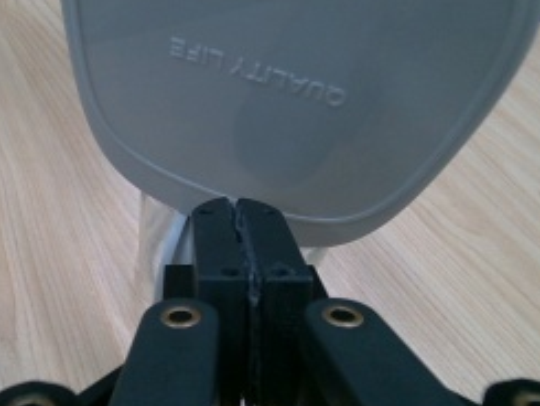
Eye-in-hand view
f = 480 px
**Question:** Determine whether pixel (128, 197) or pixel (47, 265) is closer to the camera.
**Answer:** pixel (47, 265)

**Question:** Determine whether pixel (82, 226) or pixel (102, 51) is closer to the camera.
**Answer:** pixel (102, 51)

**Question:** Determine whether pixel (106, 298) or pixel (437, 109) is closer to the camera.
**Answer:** pixel (437, 109)

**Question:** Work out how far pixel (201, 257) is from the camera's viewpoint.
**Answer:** 84 millimetres

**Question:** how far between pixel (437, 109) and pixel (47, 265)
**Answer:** 174 millimetres

